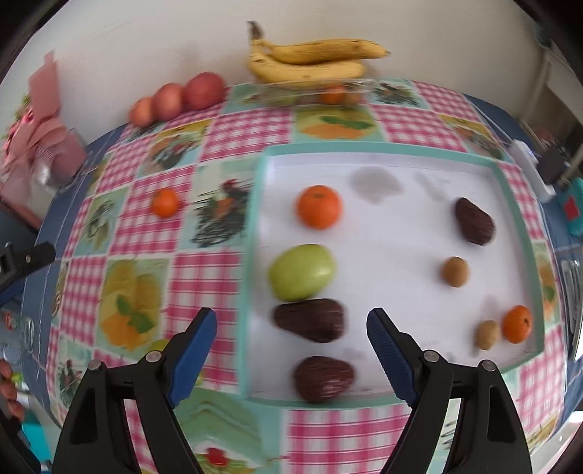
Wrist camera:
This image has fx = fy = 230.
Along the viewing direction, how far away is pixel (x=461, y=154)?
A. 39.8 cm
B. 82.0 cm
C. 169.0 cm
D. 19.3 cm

D. 19.3 cm

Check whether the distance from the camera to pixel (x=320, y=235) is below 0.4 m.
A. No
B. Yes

B. Yes

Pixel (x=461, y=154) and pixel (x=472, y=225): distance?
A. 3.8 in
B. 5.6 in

A. 3.8 in

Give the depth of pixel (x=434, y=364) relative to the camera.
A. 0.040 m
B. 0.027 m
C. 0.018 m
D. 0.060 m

D. 0.060 m

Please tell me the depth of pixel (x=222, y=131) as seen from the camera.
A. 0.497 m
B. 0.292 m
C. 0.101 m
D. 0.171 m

B. 0.292 m

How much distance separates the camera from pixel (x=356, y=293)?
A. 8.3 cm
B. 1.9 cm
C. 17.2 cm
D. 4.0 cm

C. 17.2 cm

